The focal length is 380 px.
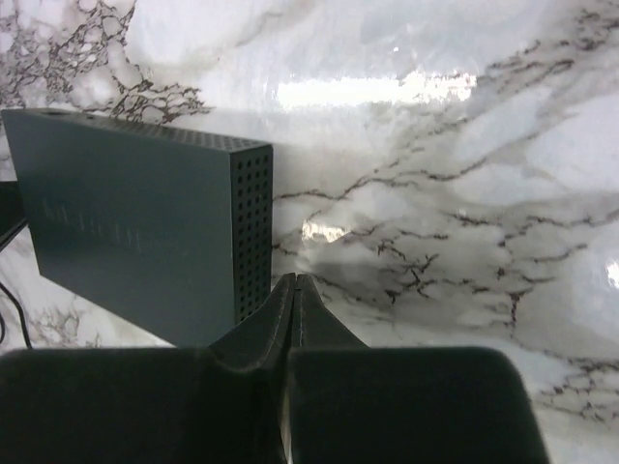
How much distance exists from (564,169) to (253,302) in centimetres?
12.1

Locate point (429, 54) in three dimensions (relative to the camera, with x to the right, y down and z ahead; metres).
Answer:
(0.035, -0.053, 0.111)

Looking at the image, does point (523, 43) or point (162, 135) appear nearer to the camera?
point (523, 43)

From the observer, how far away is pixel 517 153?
10.7 cm

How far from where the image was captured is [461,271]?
0.126 m

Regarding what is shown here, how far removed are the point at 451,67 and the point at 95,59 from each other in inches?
6.66

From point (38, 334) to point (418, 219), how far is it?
360 millimetres

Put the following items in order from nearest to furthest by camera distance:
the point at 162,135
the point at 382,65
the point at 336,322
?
the point at 336,322, the point at 382,65, the point at 162,135

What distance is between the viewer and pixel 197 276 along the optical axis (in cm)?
15.7

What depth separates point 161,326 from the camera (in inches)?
7.22

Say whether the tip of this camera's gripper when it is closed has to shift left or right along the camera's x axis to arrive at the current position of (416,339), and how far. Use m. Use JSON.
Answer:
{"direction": "right", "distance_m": 0.045}

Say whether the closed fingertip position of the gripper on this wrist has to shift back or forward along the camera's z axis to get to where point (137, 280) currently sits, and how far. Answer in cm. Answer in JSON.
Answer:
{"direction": "forward", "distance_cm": 3.1}

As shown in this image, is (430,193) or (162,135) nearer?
(430,193)

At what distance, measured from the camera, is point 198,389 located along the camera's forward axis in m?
0.034

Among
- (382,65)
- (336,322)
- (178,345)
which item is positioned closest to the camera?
(336,322)

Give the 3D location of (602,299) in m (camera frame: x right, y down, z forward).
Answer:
(0.083, 0.019, 0.108)

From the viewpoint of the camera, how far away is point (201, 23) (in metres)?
0.147

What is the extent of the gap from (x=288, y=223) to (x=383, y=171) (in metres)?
0.046

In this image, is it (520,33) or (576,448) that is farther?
(576,448)

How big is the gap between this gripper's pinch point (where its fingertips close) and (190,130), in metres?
0.082

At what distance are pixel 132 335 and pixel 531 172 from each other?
0.806 feet

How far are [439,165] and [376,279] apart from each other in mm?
48

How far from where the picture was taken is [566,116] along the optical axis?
0.099 m

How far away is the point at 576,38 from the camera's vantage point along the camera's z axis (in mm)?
93

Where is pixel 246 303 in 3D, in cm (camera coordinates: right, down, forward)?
(-2.7, 2.9, 15.8)

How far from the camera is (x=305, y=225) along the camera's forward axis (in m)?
0.152

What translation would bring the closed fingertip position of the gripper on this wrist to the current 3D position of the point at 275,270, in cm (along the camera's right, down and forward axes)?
(-1.0, -0.4, 1.8)
